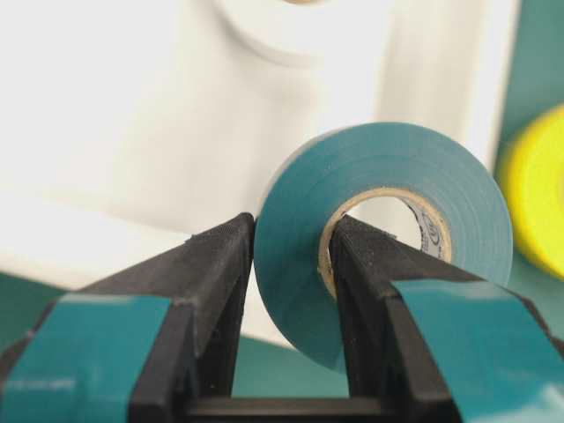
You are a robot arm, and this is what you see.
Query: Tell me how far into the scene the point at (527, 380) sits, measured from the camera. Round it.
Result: about 0.06 m
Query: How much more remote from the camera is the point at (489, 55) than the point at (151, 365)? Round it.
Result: about 0.13 m
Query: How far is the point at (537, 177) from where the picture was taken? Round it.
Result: about 0.22 m
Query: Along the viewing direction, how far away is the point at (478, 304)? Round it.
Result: about 0.08 m
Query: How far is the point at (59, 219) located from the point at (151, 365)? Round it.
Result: about 0.16 m
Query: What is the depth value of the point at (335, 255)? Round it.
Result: about 0.13 m
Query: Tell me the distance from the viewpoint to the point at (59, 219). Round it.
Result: about 0.21 m
